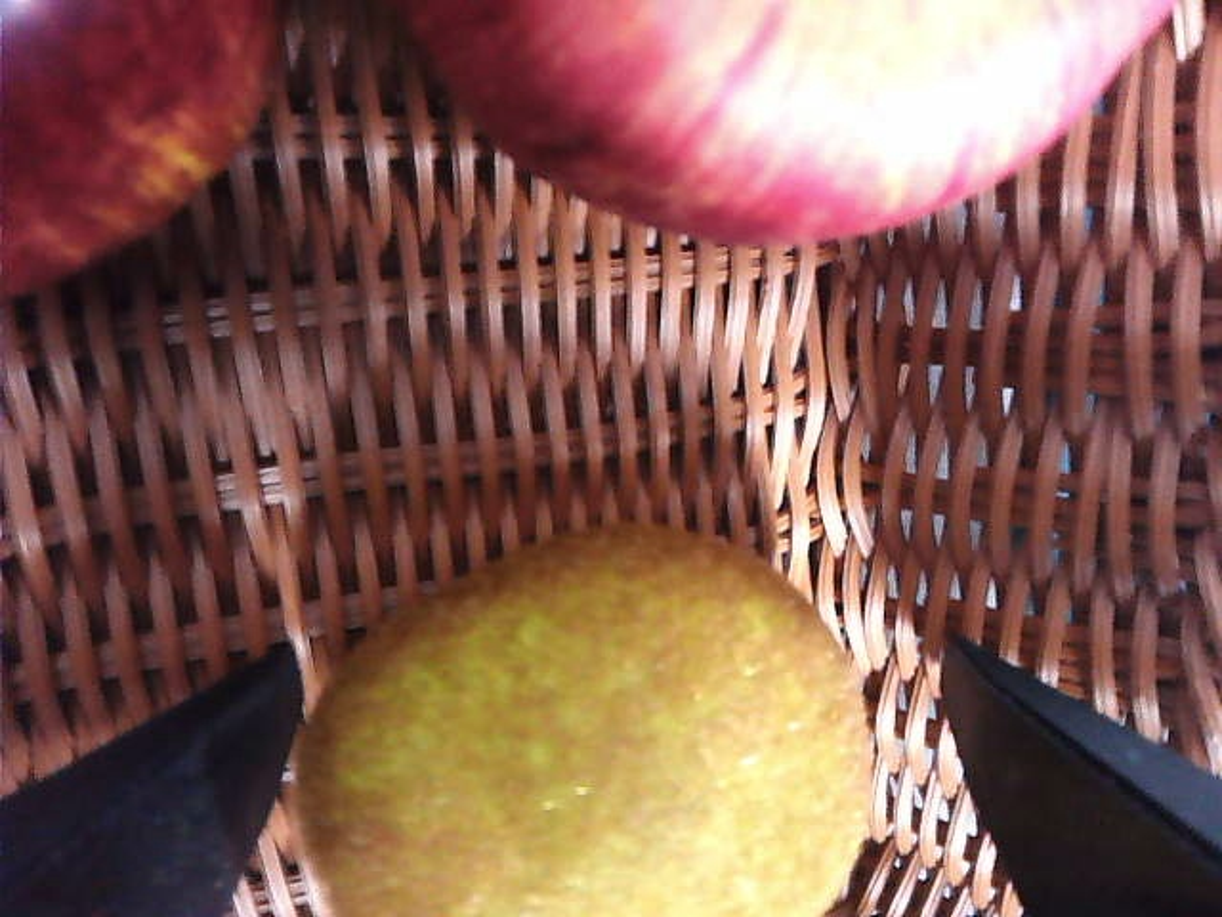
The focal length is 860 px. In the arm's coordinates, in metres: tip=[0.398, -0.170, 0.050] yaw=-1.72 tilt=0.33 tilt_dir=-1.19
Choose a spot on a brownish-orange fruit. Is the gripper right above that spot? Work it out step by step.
Brownish-orange fruit: pixel (583, 734)
Going straight down, the gripper lands at: (632, 668)
Offset right in the picture ≈ -0.012 m
Offset up in the picture ≈ 0.003 m
Picture right, in the arm's axes = (cos(yaw), sin(yaw)) = (cos(-1.72), sin(-1.72)) = (-0.149, -0.989)
Picture up, in the arm's axes = (-sin(yaw), cos(yaw)) = (0.989, -0.149)
Move = offset right × picture right + offset up × picture up = -0.012 × (-0.149, -0.989) + 0.003 × (0.989, -0.149) = (0.005, 0.011) m
New position = tip + move = (0.398, -0.170) + (0.005, 0.011) = (0.403, -0.159) m
Length of the move = √(0.005² + 0.011²) = 0.012 m
Lined up (within 0.02 m)? 0.012 < 0.02, so yes
